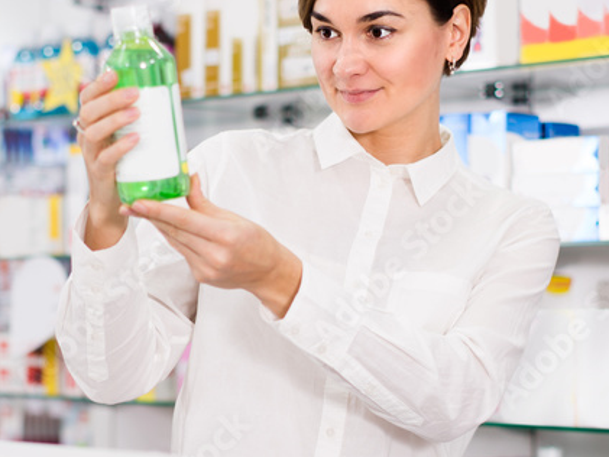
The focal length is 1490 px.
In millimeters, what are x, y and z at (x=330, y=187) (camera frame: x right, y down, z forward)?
(35, -56, 2054)

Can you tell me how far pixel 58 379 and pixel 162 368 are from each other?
7.59 ft

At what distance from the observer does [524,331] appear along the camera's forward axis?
6.39 ft

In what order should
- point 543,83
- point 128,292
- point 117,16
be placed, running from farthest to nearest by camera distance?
point 543,83
point 128,292
point 117,16

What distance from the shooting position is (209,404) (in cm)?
197

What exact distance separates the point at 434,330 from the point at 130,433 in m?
2.27

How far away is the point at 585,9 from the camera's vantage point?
10.2 ft

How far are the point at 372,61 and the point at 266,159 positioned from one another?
22 centimetres

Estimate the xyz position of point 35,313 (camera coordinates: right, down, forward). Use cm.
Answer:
(-77, 24, 420)

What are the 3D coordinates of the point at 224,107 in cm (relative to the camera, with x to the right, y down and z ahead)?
(-21, -31, 387)

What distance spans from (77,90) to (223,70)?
50cm

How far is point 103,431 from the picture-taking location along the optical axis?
411 cm

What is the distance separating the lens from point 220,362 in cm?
197

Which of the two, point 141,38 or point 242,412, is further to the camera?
point 242,412

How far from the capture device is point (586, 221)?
3.08 meters

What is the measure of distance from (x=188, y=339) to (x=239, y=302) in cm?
9

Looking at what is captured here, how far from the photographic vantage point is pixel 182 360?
3.71 meters

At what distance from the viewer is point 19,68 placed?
4.20 meters

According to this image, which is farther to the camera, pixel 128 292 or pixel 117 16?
pixel 128 292

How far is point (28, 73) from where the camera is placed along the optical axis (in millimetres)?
4176

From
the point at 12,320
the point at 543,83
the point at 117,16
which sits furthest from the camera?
the point at 12,320

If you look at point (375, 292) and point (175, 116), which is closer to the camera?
point (175, 116)

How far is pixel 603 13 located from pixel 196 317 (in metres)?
1.40
